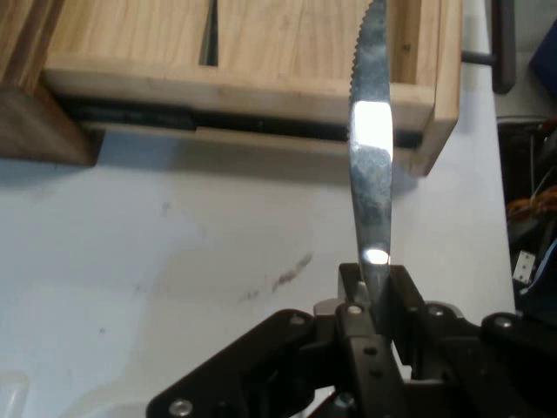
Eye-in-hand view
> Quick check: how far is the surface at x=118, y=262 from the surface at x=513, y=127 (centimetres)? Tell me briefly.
I'd say 66.9 cm.
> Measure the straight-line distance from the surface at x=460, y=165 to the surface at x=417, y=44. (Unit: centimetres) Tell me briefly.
~14.0 cm
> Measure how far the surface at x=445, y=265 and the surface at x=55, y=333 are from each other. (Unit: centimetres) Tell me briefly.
Best guess: 33.5 cm.
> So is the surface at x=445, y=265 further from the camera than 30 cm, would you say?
Yes.
